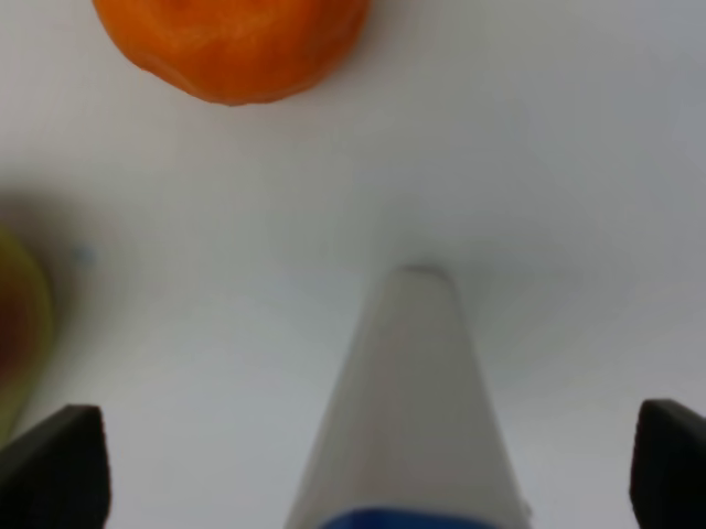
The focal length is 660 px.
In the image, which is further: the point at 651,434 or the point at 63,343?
the point at 63,343

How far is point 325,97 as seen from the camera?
21.1cm

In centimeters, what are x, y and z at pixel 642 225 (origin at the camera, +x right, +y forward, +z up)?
(9.0, 20.8, 1.3)

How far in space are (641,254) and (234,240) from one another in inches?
5.12

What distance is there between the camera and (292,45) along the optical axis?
0.167 meters

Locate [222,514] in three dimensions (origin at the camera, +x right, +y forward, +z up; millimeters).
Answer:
(-45, 235, -86)

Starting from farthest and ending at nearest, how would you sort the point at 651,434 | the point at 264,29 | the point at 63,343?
the point at 63,343 > the point at 264,29 > the point at 651,434

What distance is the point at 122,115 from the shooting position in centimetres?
21.7

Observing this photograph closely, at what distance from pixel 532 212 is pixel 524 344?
4.3 centimetres

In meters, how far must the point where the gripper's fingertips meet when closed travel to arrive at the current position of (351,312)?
0.103

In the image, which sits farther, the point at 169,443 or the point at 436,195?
the point at 169,443

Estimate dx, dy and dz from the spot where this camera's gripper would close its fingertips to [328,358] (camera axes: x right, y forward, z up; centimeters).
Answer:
(-1.3, 10.4, 0.0)

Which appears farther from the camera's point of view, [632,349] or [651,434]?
[632,349]

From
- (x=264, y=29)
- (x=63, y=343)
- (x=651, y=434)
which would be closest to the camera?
(x=651, y=434)

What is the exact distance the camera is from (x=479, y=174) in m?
0.211

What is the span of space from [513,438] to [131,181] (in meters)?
0.152

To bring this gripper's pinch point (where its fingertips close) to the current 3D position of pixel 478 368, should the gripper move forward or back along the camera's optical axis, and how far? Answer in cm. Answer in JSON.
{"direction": "forward", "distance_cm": 9.7}

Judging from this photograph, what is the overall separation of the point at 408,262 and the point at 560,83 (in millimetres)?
72

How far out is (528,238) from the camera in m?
0.212

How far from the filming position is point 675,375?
214 mm

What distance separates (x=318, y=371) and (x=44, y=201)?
108 millimetres

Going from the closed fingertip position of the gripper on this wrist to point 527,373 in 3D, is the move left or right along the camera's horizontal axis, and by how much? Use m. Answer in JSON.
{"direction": "right", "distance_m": 0.053}

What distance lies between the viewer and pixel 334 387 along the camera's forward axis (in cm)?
22.3

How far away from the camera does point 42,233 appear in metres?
0.226

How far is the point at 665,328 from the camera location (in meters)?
0.212

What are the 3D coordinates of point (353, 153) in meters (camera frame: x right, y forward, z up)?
(0.001, 0.213, 0.037)

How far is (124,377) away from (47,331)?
32mm
